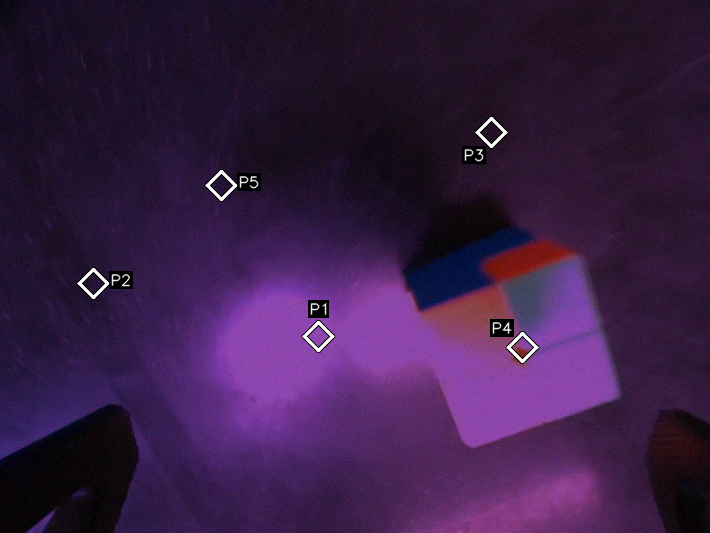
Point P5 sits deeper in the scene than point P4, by 0.039 m.
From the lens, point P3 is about 0.183 m away.
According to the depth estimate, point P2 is 0.197 m from the camera.
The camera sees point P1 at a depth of 0.202 m.
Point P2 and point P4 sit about 0.166 m from each other.
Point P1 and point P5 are 0.072 m apart.
